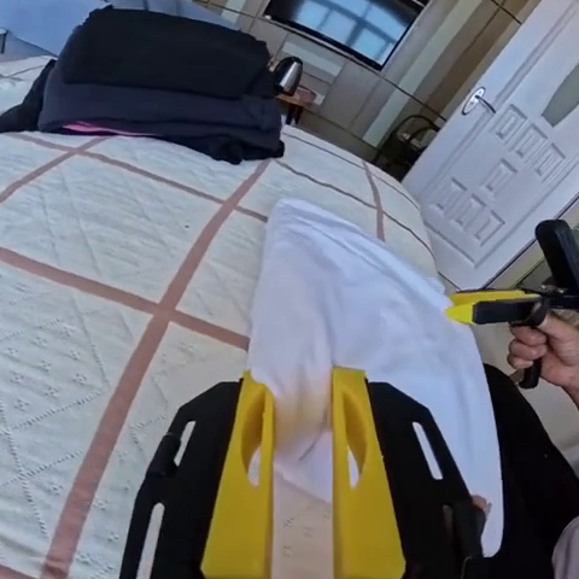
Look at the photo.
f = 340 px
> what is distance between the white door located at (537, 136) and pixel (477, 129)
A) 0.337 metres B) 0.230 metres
A
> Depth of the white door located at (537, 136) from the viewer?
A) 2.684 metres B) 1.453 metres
B
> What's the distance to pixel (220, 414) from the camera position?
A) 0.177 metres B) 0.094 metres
B
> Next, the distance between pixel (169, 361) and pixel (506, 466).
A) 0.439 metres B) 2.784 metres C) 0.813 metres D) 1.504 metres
A
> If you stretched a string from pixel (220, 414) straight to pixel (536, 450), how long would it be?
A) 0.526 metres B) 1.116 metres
A
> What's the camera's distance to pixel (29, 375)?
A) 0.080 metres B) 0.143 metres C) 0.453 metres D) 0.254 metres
B
